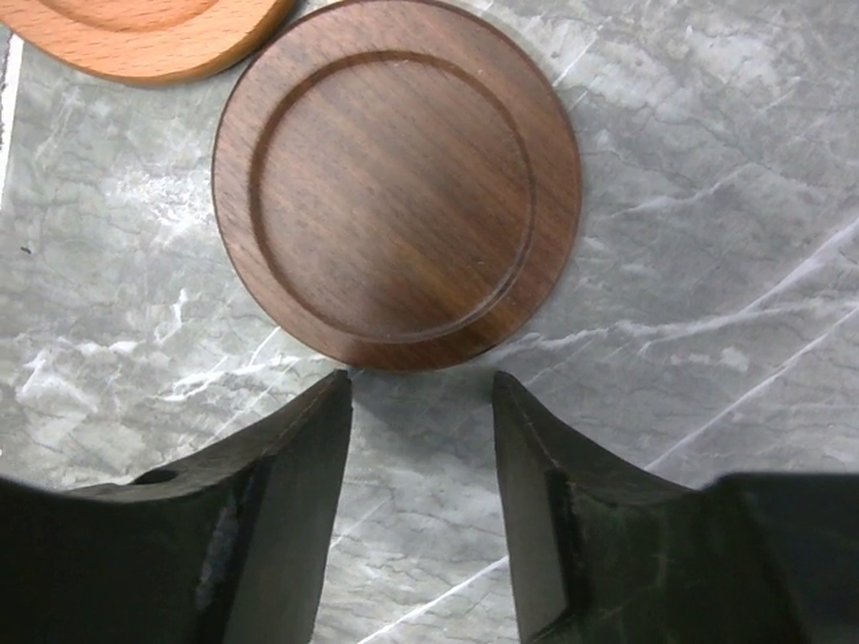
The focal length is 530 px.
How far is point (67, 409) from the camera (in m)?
0.16
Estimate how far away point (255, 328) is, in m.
0.15
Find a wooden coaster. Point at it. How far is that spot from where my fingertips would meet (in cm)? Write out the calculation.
Where the fingertips would meet: at (421, 385), depth ≈ 14.9 cm
Wooden coaster: at (397, 175), depth ≈ 12.5 cm
Forward = object depth - fingertip depth = 12.5 - 14.9 = -2.4 cm
Right of the fingertips ≈ -0.5 cm
Down from the fingertips ≈ -5.3 cm
Total distance = √(forward² + right² + down²) = √((-2.4)² + (-0.5)² + (-5.3)²) = 5.8 cm
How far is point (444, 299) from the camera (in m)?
0.14
